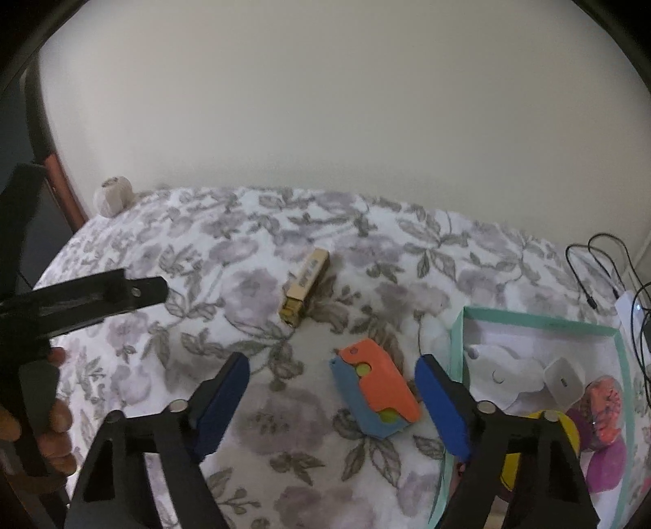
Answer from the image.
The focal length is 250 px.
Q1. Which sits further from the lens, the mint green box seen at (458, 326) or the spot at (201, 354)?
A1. The spot at (201, 354) is further.

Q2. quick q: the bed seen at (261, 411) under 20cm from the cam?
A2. yep

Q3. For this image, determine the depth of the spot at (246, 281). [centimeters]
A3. Looks like 24.7cm.

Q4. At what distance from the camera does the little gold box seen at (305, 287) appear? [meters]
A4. Approximately 0.212m.

